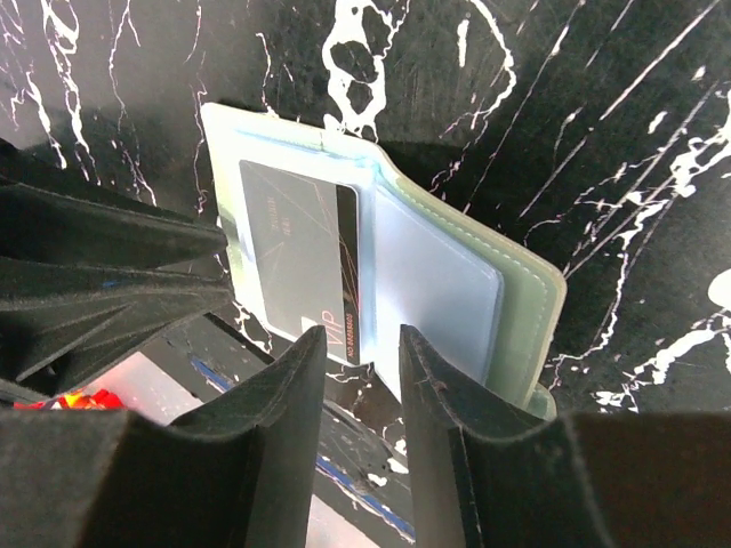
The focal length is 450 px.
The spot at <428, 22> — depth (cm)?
Approximately 12.1 cm
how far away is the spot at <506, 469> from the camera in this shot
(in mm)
Approximately 46 mm
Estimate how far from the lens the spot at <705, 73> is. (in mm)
Approximately 96 mm
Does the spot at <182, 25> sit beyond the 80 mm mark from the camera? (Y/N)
Y
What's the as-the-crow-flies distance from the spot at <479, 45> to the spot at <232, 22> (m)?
Approximately 0.089 m
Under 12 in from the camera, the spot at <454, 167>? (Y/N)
Y
